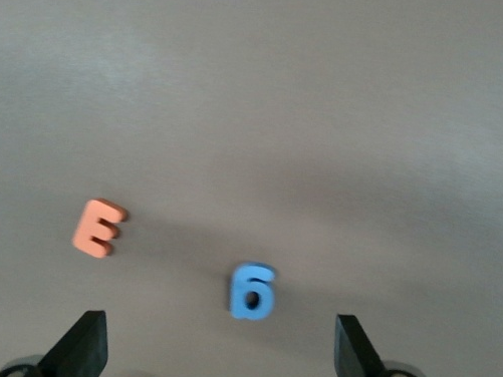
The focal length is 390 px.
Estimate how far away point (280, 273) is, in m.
0.23
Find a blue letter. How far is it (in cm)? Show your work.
Position in the image: (250, 292)
Endpoints: (251, 319), (253, 263)
Span in pixels = sqrt((253 - 251)^2 + (319 - 263)^2) = 56 px
Physical span ≈ 3.4 cm
Distance from the camera = focal length * physical span / span in pixels = 390 * 3.4 / 56 = 23.7 cm
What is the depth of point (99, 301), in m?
0.24
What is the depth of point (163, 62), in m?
0.22
